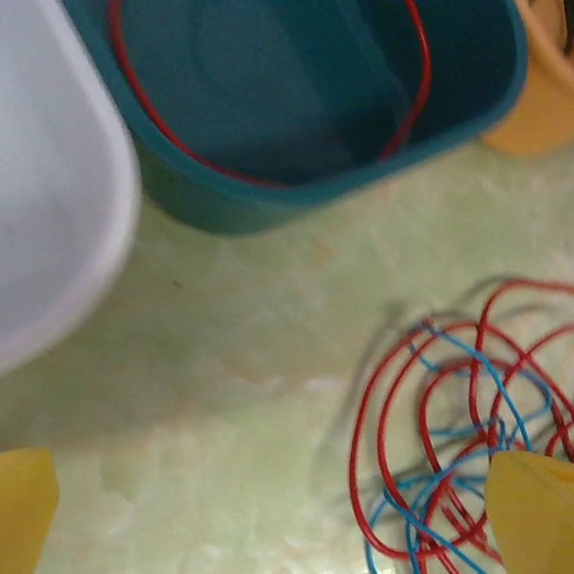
the orange bin at pixel <566, 103> horizontal offset from tool tip (mm): right 123
sideways and up-down gripper shift to the teal bin at pixel <287, 92> (mm): right 6, up 45
the teal bin at pixel <287, 92> depth along approach from fingertips (mm): 170
